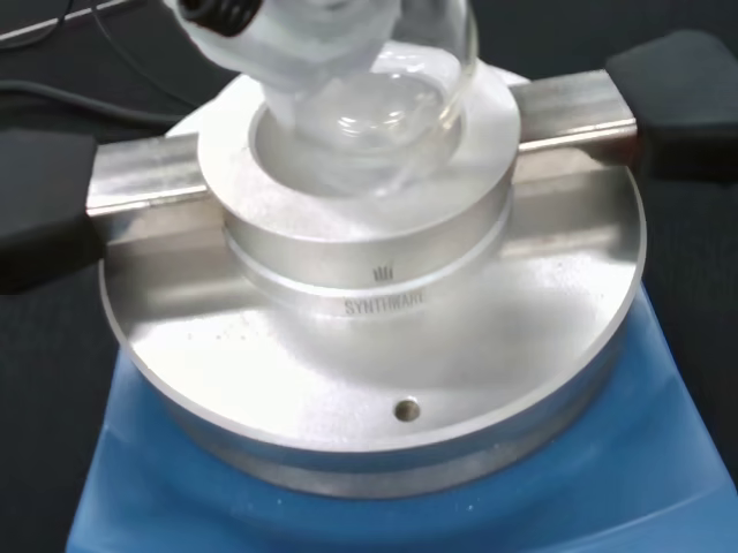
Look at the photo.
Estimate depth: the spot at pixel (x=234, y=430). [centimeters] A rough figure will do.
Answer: ~15 centimeters
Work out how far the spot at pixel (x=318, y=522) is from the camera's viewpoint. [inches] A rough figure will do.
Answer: ~7 inches
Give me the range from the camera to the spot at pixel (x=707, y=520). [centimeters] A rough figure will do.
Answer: ~16 centimeters
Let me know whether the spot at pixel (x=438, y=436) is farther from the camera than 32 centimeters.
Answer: nope
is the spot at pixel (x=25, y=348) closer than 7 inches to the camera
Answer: nope
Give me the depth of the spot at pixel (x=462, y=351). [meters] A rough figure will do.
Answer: ~0.16 meters
